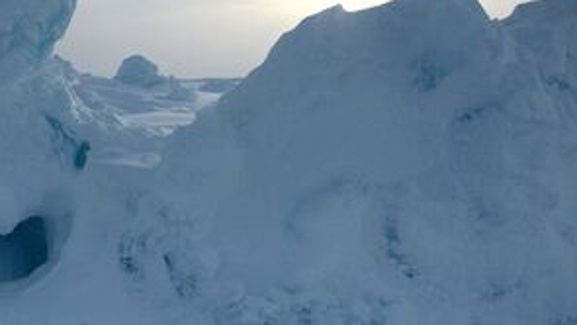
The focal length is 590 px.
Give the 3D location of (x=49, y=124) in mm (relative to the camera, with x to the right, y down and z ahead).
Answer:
(-2481, -392, 5871)

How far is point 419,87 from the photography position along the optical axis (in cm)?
544

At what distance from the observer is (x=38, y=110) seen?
5.80 m

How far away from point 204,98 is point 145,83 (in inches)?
144

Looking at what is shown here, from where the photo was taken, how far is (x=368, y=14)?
18.4 feet

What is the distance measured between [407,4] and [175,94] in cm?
1635

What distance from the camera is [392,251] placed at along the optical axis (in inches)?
193

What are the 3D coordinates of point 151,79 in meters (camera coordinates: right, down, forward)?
(-5.77, -3.52, 24.40)

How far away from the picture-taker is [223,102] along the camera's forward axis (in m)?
5.53

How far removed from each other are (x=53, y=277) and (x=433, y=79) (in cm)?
376

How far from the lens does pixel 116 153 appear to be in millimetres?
6070

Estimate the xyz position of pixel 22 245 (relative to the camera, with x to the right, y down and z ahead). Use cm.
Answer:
(-295, 94, 629)

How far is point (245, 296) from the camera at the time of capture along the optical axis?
476 cm

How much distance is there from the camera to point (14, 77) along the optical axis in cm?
581

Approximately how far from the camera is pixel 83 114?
6367 millimetres
